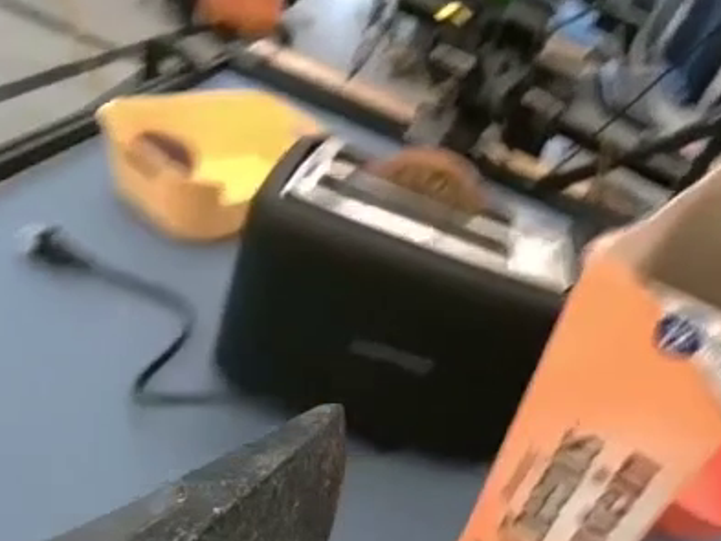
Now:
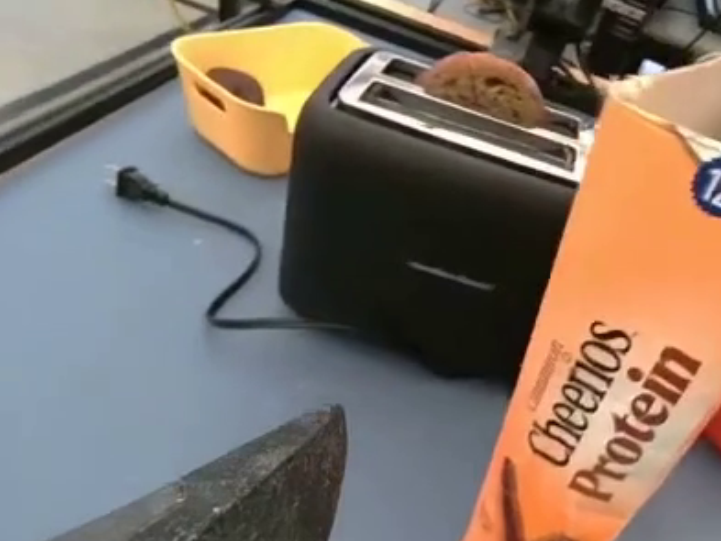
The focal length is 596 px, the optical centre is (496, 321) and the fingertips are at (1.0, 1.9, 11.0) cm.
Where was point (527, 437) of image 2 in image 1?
[498, 526]
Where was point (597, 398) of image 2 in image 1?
[566, 495]
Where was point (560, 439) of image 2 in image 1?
[531, 528]
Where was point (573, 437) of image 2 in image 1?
[543, 527]
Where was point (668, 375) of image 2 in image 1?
[634, 474]
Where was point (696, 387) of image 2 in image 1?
[654, 487]
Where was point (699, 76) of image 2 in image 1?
[647, 224]
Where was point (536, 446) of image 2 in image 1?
[507, 534]
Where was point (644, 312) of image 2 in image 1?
[613, 427]
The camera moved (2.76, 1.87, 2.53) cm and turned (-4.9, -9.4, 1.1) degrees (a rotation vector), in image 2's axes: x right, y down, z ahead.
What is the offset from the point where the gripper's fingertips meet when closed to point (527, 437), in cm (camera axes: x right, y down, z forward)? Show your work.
Match in image 1: (498, 526)
Lens distortion: small
Without the rotation = (498, 526) rotated by (4.9, 9.4, -1.1) degrees = (599, 472)
Parallax in x = 599 - 527 = 72 px
Pixels from centre = 599 - 496 = 103 px
Depth = (focal length * move right - pixels from centre * move ahead) / parallax = (596 * 2.76 - 103 * 2.53) / 72 = (1644.96 - 260.59) / 72 = 1384.37 / 72 = 19.2 cm
Right of the camera = (x - centre x) * depth / focal length = (527 - 496) * 19.2 / 596 = 1.0 cm
Down from the camera = (y - centre y) * depth / focal length = (437 - 321) * 19.2 / 596 = 3.7 cm
Offset = (right, down, depth) - fingertips = (1.0, 3.7, 19.2) - (1.0, 1.9, 11.0) = (0.0, 1.8, 8.2) cm
Between the fingers? no
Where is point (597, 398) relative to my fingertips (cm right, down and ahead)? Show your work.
Match in image 1: (566, 495)
Lens distortion: small
Without the rotation = (566, 495) rotated by (4.9, 9.4, -1.1) degrees = (668, 443)
Parallax in x = 668 - 597 = 71 px
Pixels from centre = 668 - 496 = 172 px
Depth = (focal length * move right - pixels from centre * move ahead) / parallax = (596 * 2.76 - 172 * 2.53) / 71 = (1644.96 - 435.16) / 71 = 1209.8 / 71 = 17.0 cm
Right of the camera = (x - centre x) * depth / focal length = (597 - 496) * 17.0 / 596 = 2.9 cm
Down from the camera = (y - centre y) * depth / focal length = (398 - 321) * 17.0 / 596 = 2.2 cm
Offset = (right, down, depth) - fingertips = (2.9, 2.2, 17.0) - (1.0, 1.9, 11.0) = (1.9, 0.3, 6.0) cm
Between the fingers? no
